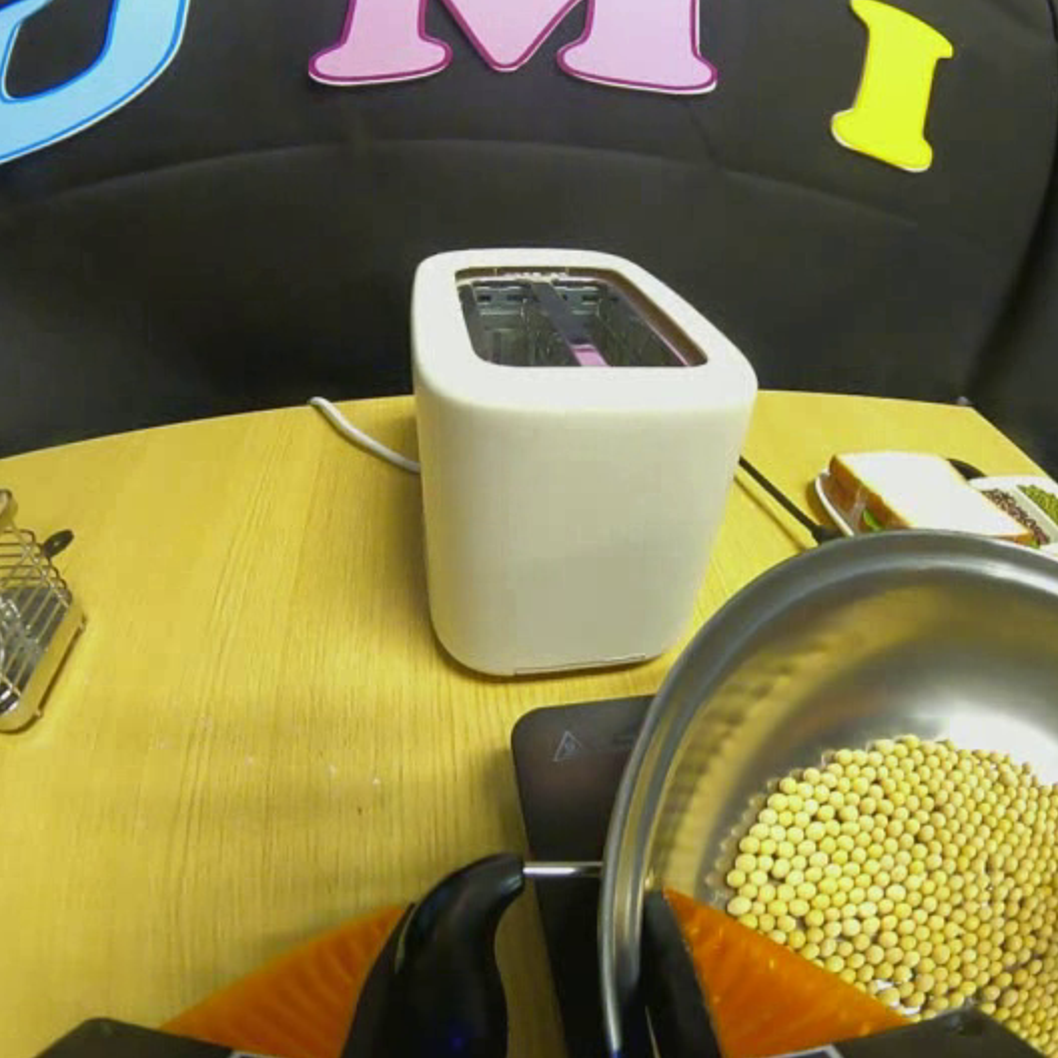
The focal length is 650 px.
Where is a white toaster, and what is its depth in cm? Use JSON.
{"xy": [582, 377], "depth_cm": 19.2}
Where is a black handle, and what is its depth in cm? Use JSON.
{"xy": [447, 992], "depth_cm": 10.1}
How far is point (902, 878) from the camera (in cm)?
17.4
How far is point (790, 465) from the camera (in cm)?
44.0
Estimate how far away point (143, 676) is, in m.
0.303
